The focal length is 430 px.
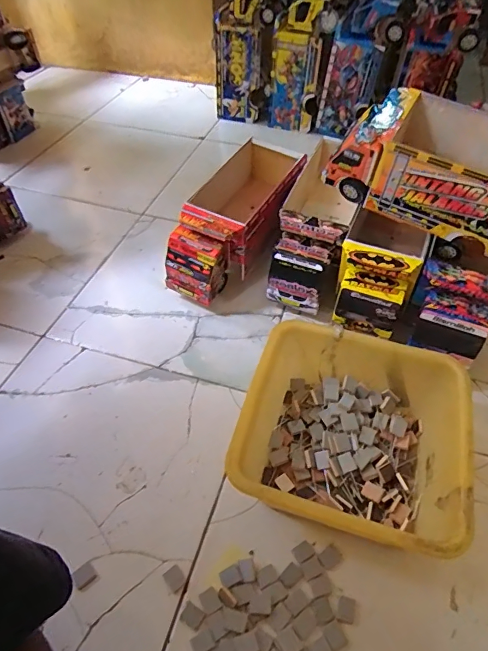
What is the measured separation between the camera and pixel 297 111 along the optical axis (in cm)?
122.4

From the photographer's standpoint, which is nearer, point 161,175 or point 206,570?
point 206,570

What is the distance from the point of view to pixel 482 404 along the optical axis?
0.68 meters

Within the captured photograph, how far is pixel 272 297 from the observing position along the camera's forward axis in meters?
0.81

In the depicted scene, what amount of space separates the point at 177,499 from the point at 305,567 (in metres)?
0.18

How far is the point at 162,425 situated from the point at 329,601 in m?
0.32

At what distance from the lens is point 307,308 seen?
78.4 cm

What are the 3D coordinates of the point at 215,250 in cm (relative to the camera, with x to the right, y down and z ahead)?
(-4.8, -12.9, 74.2)

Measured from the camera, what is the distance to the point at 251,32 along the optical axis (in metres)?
1.12

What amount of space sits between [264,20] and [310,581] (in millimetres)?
1230

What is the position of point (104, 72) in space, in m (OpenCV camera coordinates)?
(-0.495, -0.897, 1.533)

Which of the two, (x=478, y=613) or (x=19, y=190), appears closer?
(x=478, y=613)

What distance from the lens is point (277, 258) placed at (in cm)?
75.2

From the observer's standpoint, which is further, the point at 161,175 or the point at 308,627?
the point at 161,175

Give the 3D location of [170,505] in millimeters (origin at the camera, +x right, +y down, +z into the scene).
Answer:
(-99, 243, 582)

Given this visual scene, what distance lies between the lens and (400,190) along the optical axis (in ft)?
2.13

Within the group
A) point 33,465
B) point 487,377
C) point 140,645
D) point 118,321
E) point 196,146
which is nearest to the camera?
point 140,645

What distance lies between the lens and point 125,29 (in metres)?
1.47

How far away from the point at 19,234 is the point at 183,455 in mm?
627

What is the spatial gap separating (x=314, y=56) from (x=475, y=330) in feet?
2.83

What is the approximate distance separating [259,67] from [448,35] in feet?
1.55

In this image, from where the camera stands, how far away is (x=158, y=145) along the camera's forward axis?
1.23m

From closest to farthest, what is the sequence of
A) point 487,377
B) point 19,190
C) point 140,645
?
1. point 140,645
2. point 487,377
3. point 19,190
